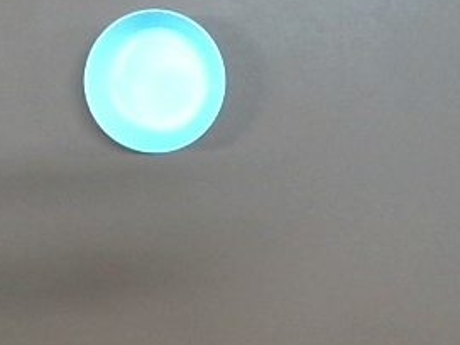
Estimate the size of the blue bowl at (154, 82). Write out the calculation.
Actual size ≈ 12.3 cm
Edges: (154, 9), (154, 153)
Size in the image = 153 - 9 = 144 px
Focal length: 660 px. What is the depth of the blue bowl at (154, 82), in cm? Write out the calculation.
Depth = focal length · actual size / size in the image = 660 · 12.3 / 144 = 56.4 cm
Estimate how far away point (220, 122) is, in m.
0.60
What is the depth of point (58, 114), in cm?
60.4
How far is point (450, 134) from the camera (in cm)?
58.4
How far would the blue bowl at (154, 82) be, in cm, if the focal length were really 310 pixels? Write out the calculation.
Depth = focal length · actual size / size in the image = 310 · 12.3 / 144 = 26.5 cm
